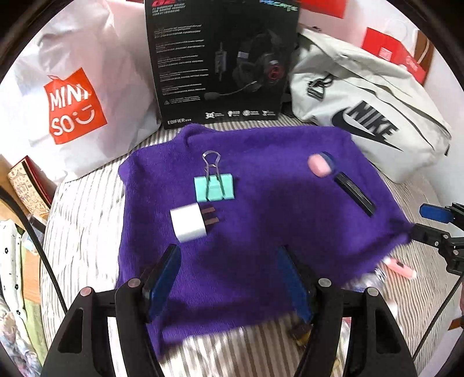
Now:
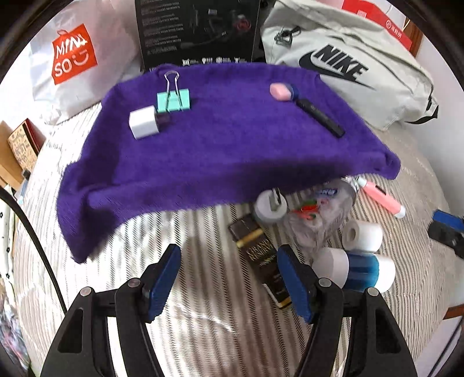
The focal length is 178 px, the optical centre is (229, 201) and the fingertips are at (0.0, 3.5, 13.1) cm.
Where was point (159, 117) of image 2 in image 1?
[207, 220]
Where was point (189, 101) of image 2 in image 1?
[233, 188]
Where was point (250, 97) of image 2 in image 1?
[291, 174]
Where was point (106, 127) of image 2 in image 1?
[140, 227]
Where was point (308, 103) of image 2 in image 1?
[345, 178]
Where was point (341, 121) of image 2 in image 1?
[373, 196]
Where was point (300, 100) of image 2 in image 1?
[338, 175]
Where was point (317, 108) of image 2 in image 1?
[353, 183]
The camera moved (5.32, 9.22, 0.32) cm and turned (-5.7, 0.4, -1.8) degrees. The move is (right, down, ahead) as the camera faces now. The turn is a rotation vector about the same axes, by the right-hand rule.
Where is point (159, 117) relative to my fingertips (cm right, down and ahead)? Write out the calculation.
Match in image 1: (207, 220)
Lens distortion: too large to triangulate
Estimated depth ≈ 18.3 cm
Right of the camera ≈ -8.3 cm
Down from the camera ≈ -9.9 cm
Offset = (right, down, depth) - fingertips = (-8.3, -9.9, 18.3) - (0.0, 3.5, 13.1) = (-8.3, -13.4, 5.2) cm
Between the fingers? no
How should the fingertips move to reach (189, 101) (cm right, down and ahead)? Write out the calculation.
Match in image 1: (233, 188)
Lens distortion: too large to triangulate
Estimated depth ≈ 20.7 cm
Right of the camera ≈ -5.3 cm
Down from the camera ≈ -13.4 cm
Offset = (right, down, depth) - fingertips = (-5.3, -13.4, 20.7) - (0.0, 3.5, 13.1) = (-5.3, -16.9, 7.6) cm
Between the fingers? no
